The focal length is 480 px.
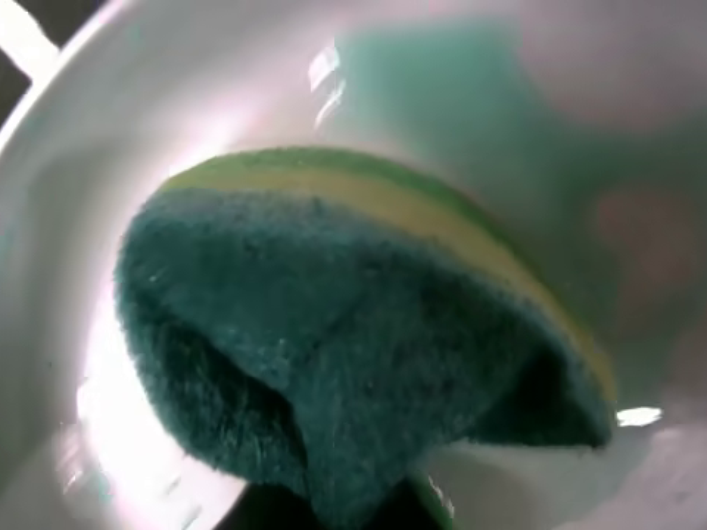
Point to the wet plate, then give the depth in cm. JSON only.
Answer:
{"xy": [39, 295], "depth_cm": 8.9}

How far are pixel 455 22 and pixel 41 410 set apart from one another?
10.7cm

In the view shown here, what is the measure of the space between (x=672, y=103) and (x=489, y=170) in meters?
0.032

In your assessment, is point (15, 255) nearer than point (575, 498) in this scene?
Yes

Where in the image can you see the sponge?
[349,354]

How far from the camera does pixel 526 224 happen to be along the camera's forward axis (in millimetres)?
87

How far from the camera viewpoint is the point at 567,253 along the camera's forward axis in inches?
3.49

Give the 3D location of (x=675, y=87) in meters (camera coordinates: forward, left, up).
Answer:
(0.081, -0.053, 0.029)

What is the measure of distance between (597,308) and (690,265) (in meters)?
0.018

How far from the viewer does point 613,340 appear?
3.81 inches

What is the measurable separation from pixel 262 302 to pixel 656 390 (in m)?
0.085

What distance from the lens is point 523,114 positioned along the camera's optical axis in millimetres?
81

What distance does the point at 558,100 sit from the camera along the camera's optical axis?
80mm

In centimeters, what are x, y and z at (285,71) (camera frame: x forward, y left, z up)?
(7.7, 1.1, 3.1)

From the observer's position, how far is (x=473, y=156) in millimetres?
83

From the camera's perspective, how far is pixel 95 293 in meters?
0.090

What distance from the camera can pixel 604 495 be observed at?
0.359ft
